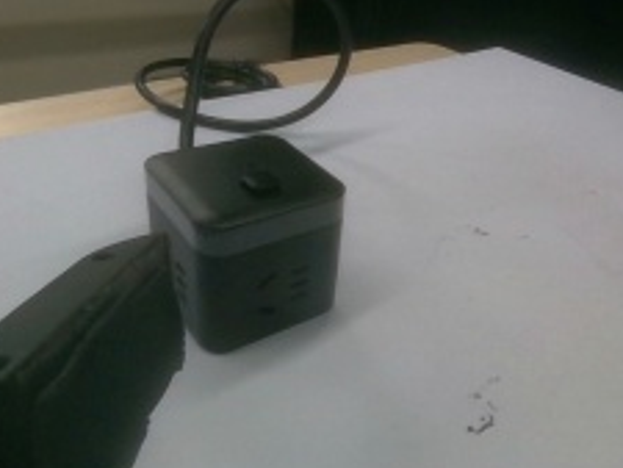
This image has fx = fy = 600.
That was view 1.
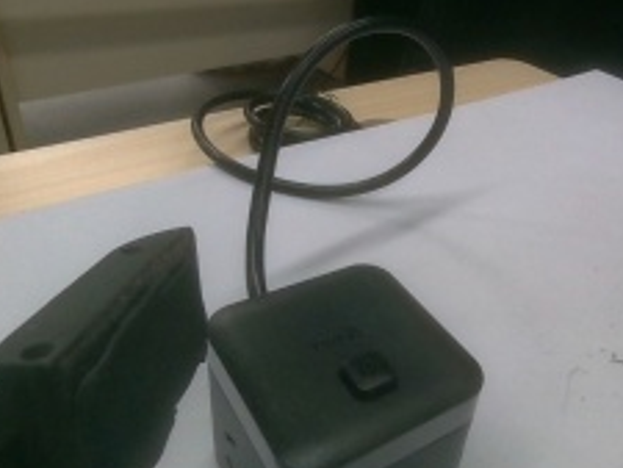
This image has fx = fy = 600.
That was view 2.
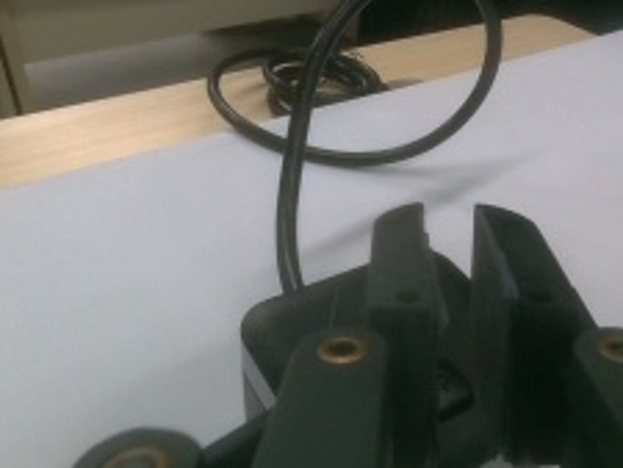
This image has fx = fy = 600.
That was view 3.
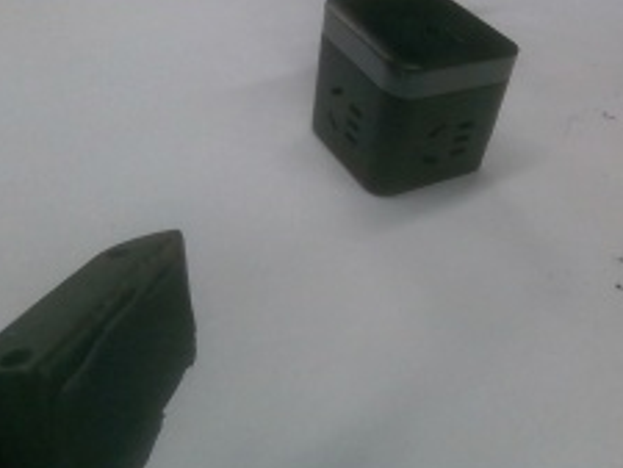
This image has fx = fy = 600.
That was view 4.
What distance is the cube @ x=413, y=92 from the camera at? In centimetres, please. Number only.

20.3

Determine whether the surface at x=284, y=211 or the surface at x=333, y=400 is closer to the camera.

surface at x=333, y=400

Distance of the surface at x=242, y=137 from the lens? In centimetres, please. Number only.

25.7

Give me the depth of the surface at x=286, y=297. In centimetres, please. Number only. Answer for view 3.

13.8

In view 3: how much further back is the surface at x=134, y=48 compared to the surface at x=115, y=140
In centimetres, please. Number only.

118.4

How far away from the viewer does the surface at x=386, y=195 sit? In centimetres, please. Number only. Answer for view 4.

23.5

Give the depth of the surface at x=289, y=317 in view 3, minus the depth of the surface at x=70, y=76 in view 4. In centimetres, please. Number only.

-14.8

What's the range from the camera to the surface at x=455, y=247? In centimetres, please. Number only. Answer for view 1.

29.9

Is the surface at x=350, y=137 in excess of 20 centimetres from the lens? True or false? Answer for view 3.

true

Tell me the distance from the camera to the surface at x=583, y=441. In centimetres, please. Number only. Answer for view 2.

20.6

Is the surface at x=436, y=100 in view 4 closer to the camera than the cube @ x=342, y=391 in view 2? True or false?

false

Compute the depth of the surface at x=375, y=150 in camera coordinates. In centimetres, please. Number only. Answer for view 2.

37.5

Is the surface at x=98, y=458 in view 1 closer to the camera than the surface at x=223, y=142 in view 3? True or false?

true

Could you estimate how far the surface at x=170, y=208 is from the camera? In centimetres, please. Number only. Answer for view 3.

26.5

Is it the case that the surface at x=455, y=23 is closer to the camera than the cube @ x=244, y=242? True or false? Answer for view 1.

false

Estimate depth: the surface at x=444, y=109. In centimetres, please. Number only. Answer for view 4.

21.6

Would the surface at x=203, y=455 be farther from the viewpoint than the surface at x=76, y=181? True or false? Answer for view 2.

false

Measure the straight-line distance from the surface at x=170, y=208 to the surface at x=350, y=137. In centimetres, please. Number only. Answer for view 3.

10.5

